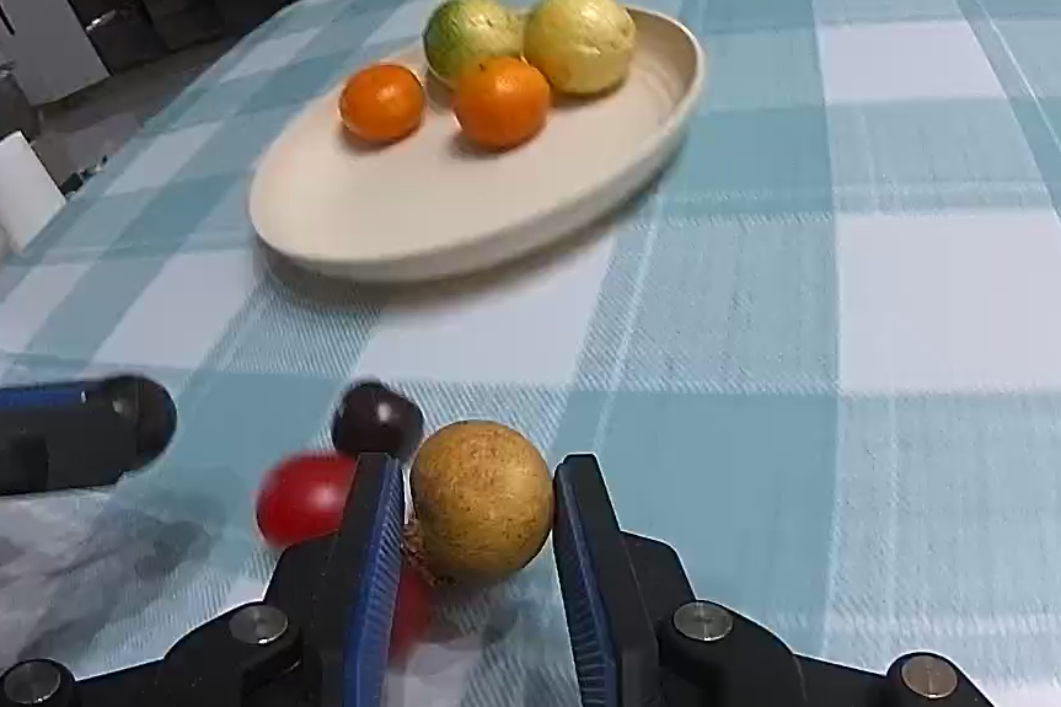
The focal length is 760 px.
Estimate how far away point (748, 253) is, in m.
0.230
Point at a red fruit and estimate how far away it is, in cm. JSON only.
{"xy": [305, 499], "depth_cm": 18.3}
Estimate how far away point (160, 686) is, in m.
0.063
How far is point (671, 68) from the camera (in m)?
0.310
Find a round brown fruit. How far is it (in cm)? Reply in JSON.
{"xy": [483, 518], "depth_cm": 11.9}
